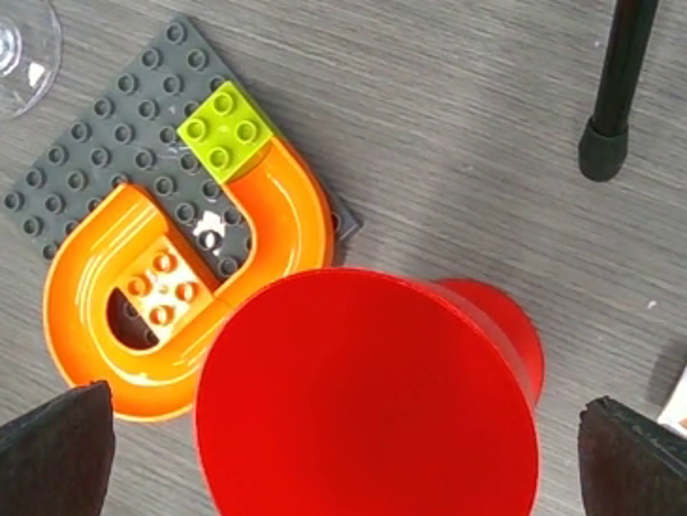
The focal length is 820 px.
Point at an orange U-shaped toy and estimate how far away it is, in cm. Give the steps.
Location: (125, 251)
Opposite edges: (68, 382), (297, 153)
Size in pixels = √((297 - 68)² + (382 - 153)²) = 324 px
Real size ≈ 14.6 cm
Depth = focal length · real size / size in pixels = 820 · 14.6 / 324 = 37.0 cm
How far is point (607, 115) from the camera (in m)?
0.298
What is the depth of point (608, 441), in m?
0.130
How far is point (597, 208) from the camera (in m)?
0.333
